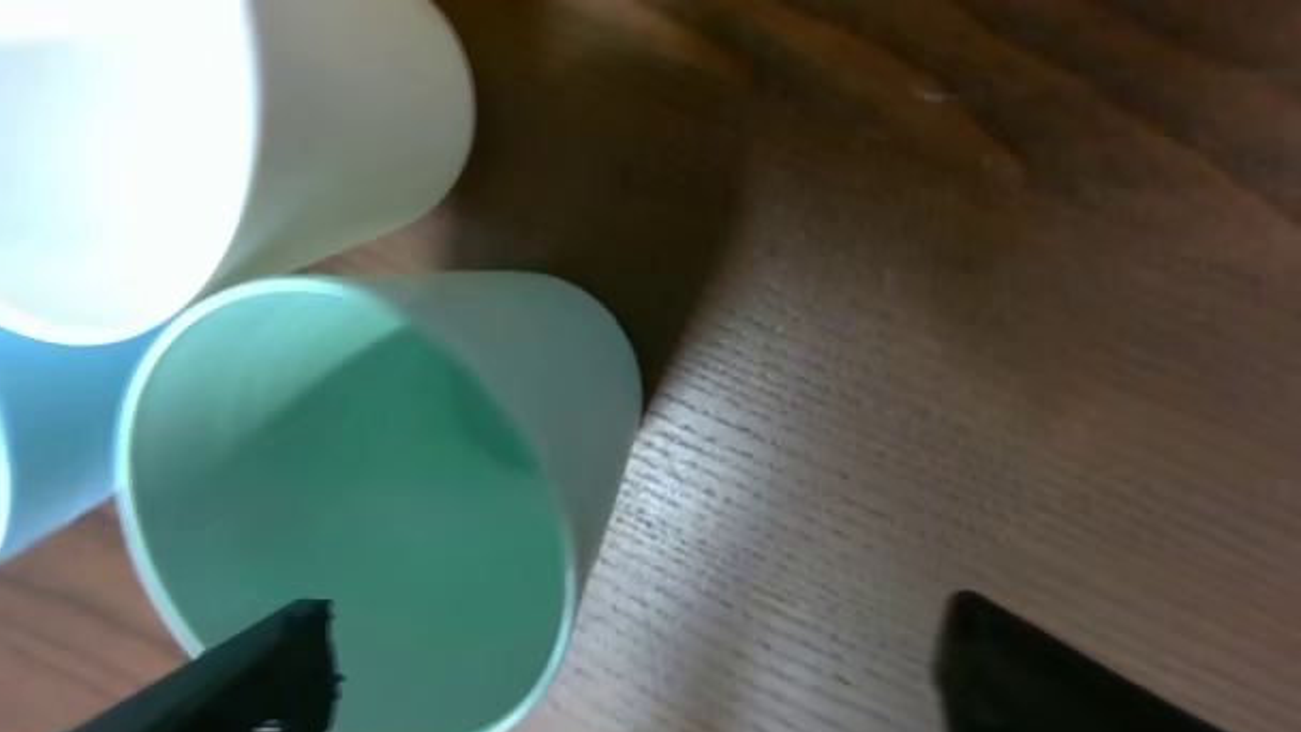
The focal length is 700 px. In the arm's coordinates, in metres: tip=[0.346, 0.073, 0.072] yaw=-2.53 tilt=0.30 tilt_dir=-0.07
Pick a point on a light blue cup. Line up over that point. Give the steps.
Light blue cup: at (24, 392)
Spot straight below the gripper: (696, 439)
Error right in the image ≈ -0.104 m
Error up in the image ≈ 0.025 m
Image right, in the arm's axes = (cos(yaw), sin(yaw)) = (cos(-2.53), sin(-2.53)) = (-0.819, -0.574)
Image up, in the arm's axes = (-sin(yaw), cos(yaw)) = (0.574, -0.819)
Move = error right * image right + error up * image up = -0.104 * (-0.819, -0.574) + 0.025 * (0.574, -0.819) = (0.100, 0.039) m
Target = tip + move = (0.346, 0.073) + (0.100, 0.039) = (0.446, 0.112) m
Length of the move = sqrt(0.100^2 + 0.039^2) = 0.107 m
Lined up before the move (within 0.02 m)? 0.107 >= 0.02, so no
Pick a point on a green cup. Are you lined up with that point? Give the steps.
Green cup: at (375, 435)
Spot straight below the gripper: (696, 439)
Error right in the image ≈ -0.068 m
Error up in the image ≈ 0.006 m
Image right, in the arm's axes = (cos(yaw), sin(yaw)) = (cos(-2.53), sin(-2.53)) = (-0.819, -0.574)
Image up, in the arm's axes = (-sin(yaw), cos(yaw)) = (0.574, -0.819)
Move = error right * image right + error up * image up = -0.068 * (-0.819, -0.574) + 0.006 * (0.574, -0.819) = (0.059, 0.034) m
Target = tip + move = (0.346, 0.073) + (0.059, 0.034) = (0.405, 0.107) m
Length of the move = sqrt(0.059^2 + 0.034^2) = 0.068 m
Lined up (within 0.02 m)? 0.068 >= 0.02, so no
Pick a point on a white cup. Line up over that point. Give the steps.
White cup: at (185, 142)
Spot straight below the gripper: (696, 439)
Error right in the image ≈ -0.104 m
Error up in the image ≈ 0.068 m
Image right, in the arm's axes = (cos(yaw), sin(yaw)) = (cos(-2.53), sin(-2.53)) = (-0.819, -0.574)
Image up, in the arm's axes = (-sin(yaw), cos(yaw)) = (0.574, -0.819)
Move = error right * image right + error up * image up = -0.104 * (-0.819, -0.574) + 0.068 * (0.574, -0.819) = (0.124, 0.004) m
Target = tip + move = (0.346, 0.073) + (0.124, 0.004) = (0.470, 0.077) m
Length of the move = sqrt(0.124^2 + 0.004^2) = 0.124 m
Lined up before the move (within 0.02 m)? 0.124 >= 0.02, so no
